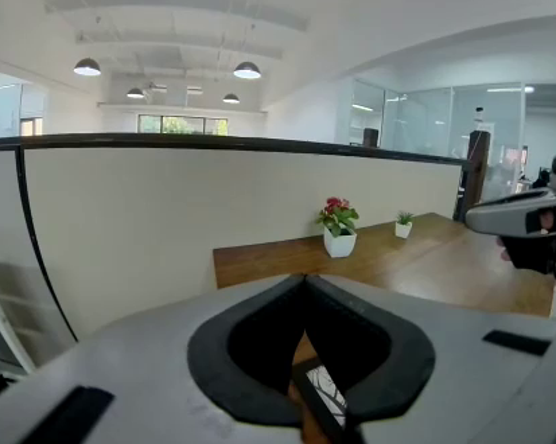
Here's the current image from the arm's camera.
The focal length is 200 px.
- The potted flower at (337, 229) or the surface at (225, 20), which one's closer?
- The potted flower at (337, 229).
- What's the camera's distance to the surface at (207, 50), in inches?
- Roughly 136.4 inches from the viewpoint.
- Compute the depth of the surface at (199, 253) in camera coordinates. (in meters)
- I'd say 0.524 meters.
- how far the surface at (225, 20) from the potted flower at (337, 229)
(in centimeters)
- Straight line: 437.3 centimeters.
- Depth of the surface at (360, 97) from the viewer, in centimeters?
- Around 310.8 centimeters.
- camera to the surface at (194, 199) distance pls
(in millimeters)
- About 471 millimeters.
